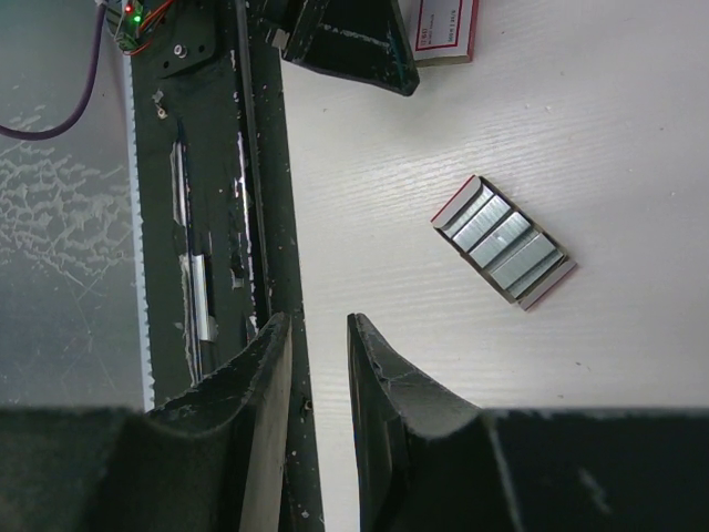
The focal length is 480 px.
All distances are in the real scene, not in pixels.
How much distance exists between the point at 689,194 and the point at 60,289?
50.9 cm

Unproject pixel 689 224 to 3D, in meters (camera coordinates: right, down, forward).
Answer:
(0.169, -0.021, 0.252)

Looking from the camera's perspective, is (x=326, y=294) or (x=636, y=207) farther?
(x=326, y=294)

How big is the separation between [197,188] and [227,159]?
3.8cm

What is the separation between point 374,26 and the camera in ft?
0.84

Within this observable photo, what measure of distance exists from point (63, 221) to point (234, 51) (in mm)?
245

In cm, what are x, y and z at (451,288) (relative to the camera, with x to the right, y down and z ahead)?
(5.9, 1.4, 30.1)

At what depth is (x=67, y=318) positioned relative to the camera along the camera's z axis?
0.45 meters

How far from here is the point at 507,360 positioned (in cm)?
28.6

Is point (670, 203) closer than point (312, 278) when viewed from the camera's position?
Yes

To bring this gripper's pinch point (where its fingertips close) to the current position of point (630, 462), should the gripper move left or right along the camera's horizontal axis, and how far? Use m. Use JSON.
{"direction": "right", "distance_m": 0.030}

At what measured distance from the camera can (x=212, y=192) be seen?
382mm

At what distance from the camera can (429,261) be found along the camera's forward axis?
307 millimetres

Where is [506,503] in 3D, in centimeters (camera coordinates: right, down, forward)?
(1.0, 1.5, 3.2)

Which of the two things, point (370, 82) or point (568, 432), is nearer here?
point (568, 432)

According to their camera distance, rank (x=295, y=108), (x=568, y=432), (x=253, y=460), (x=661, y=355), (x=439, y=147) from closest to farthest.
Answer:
(x=568, y=432)
(x=253, y=460)
(x=661, y=355)
(x=439, y=147)
(x=295, y=108)

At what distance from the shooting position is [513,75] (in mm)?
290

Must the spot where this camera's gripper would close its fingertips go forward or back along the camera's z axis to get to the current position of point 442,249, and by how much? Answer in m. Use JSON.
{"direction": "forward", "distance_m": 0.155}

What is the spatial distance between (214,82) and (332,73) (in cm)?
15.9

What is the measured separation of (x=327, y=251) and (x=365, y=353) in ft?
0.77

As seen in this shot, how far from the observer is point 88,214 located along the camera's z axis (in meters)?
0.44

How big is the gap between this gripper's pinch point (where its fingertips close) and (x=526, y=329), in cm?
17.4

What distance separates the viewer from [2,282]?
0.50m

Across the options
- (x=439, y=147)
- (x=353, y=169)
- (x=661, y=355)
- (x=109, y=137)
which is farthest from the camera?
(x=109, y=137)

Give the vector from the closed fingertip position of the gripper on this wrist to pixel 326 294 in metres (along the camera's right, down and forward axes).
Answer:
(-0.009, 0.003, 0.189)

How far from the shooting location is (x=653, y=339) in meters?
0.26

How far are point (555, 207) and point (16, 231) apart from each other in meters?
0.53
